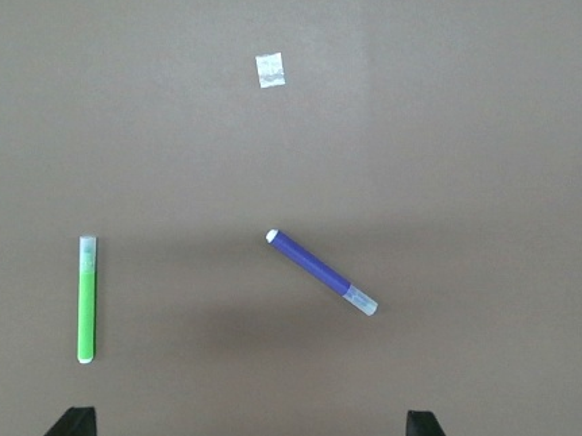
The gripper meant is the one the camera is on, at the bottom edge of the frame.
- How big is the sideways gap from the hand to the green pen at pixel 85,242, and which way? (Unit: centimeters)
= left 19.0
- Relative move from jaws to the purple pen at pixel 277,238? (Unit: centimeters)
= right 0.1, up 1.8, forward 35.3
- What is the depth value of the green pen at pixel 85,242? (Unit: centimeters) Just the number.
= 52.0
